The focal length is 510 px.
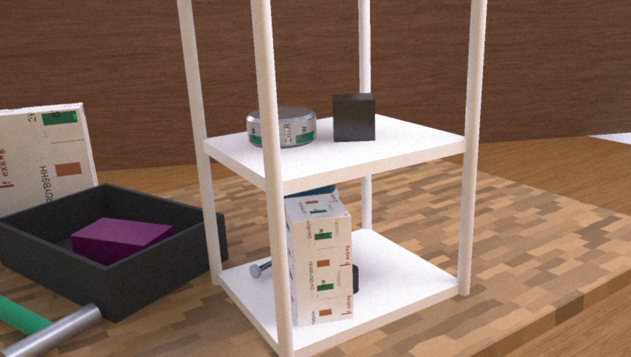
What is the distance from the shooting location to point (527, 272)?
717 millimetres

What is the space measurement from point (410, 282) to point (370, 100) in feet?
0.814

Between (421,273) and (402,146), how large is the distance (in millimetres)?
202

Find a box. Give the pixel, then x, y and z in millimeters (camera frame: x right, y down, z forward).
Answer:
(319, 259), at (5, 90, 571)

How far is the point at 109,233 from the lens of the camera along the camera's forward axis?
736 mm

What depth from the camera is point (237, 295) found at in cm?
66.5

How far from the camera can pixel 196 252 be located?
2.420ft

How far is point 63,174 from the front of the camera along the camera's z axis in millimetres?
898

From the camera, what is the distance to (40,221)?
2.765 feet

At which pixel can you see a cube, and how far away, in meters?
(353, 117), 0.608 meters

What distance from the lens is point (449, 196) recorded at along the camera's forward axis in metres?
1.003

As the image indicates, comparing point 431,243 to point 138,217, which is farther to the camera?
point 138,217

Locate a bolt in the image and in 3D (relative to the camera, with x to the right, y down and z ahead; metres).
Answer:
(258, 270), at (-0.077, 0.124, 0.697)

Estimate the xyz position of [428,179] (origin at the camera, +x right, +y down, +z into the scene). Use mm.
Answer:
(242, 2, 1103)

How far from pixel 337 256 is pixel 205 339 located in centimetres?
18.7

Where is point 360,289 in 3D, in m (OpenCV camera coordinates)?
(0.058, 0.144, 0.665)

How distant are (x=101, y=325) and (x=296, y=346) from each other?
0.259m

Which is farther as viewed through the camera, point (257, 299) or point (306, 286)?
point (257, 299)

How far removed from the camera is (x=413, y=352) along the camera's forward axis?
56.6 cm

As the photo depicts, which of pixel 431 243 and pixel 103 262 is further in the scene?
pixel 431 243

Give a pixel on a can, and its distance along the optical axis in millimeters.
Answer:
(289, 125), 591 millimeters
